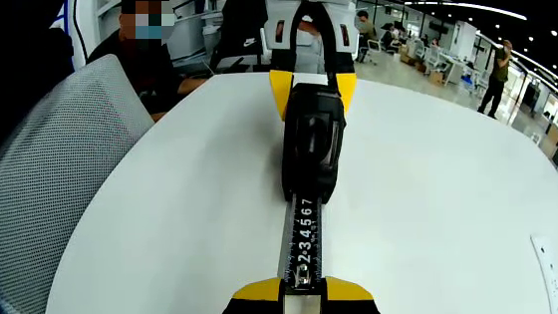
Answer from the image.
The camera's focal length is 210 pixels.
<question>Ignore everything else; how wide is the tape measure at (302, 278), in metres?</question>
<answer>About 0.021 metres.</answer>
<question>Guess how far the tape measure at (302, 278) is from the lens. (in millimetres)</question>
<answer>Its depth is about 119 millimetres.</answer>
